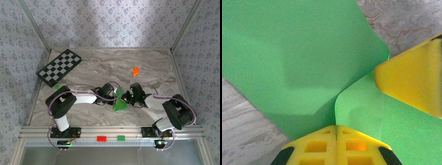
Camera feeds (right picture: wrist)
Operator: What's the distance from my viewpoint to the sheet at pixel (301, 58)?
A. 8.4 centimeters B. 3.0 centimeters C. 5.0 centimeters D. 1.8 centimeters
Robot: A. 8.4 centimeters
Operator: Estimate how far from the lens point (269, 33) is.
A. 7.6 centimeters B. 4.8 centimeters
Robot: A. 7.6 centimeters
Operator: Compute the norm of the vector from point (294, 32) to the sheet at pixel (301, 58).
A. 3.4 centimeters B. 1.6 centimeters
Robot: B. 1.6 centimeters
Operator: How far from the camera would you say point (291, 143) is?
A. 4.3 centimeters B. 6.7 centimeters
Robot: B. 6.7 centimeters
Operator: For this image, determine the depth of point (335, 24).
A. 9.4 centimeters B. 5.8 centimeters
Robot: A. 9.4 centimeters
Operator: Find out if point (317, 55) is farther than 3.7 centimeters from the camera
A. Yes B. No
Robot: A. Yes
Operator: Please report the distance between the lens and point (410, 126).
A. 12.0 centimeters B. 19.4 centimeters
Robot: A. 12.0 centimeters
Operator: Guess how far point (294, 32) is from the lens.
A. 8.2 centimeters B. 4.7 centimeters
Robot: A. 8.2 centimeters
